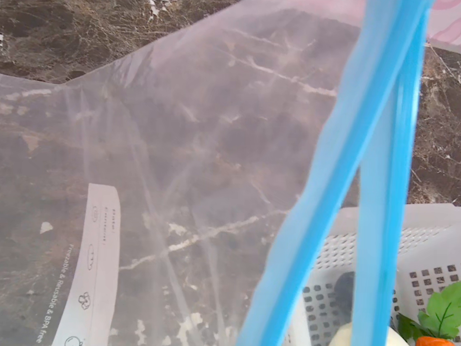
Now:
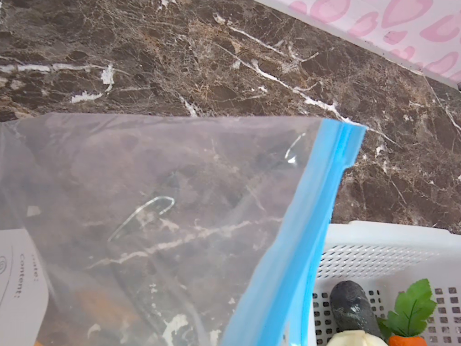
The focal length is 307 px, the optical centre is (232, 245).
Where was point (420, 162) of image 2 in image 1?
[433, 137]
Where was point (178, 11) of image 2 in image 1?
[170, 18]
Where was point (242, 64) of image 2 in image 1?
[237, 61]
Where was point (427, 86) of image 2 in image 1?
[436, 57]
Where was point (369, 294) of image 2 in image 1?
hidden
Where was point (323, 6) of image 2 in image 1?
out of view
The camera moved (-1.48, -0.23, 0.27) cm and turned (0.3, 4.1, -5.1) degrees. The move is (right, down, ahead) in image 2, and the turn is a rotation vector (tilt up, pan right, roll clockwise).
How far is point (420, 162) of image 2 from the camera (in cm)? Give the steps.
Same point in image 1: (433, 137)
Lens distortion: small, but non-square pixels can throw off triangulation
Depth by eye ≈ 51.3 cm
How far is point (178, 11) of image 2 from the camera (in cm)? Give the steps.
Same point in image 1: (170, 18)
Lens distortion: small, but non-square pixels can throw off triangulation
Depth by eye ≈ 34.8 cm
